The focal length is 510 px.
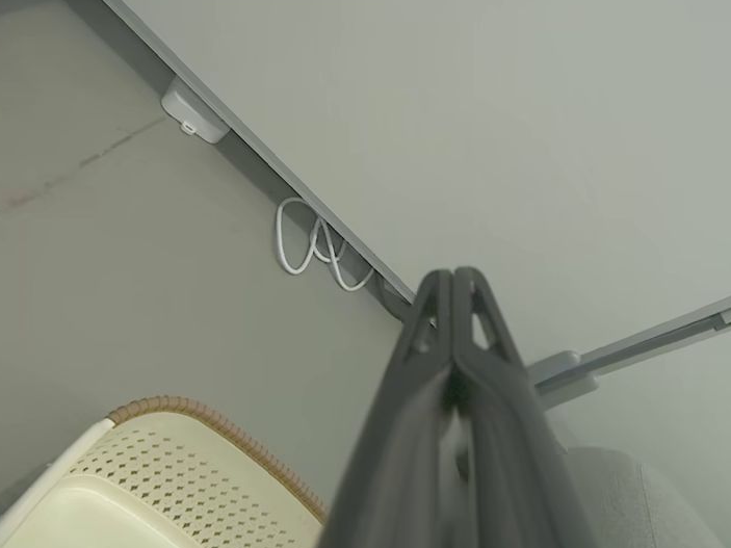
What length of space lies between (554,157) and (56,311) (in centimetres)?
60.7

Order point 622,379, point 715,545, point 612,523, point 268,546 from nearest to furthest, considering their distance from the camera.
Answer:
1. point 268,546
2. point 612,523
3. point 715,545
4. point 622,379

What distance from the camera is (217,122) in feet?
2.597

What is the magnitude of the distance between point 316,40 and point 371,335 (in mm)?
473

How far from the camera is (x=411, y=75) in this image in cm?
65.4

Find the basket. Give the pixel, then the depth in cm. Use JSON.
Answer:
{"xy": [147, 472], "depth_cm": 49.6}

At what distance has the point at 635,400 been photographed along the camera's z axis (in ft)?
3.066

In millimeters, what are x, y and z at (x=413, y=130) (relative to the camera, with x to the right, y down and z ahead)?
(68, -201, 702)

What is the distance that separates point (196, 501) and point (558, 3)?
65.0 cm

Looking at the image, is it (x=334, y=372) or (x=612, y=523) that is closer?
(x=612, y=523)

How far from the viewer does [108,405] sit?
0.561 metres

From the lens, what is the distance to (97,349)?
0.578m

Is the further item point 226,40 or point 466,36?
point 226,40

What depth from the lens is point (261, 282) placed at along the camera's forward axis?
77.1 centimetres

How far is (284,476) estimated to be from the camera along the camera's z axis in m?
0.464

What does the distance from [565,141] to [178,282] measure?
20.95 inches

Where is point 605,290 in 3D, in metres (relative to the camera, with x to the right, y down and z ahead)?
(0.399, 0.030, 0.790)

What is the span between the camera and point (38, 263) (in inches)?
22.55
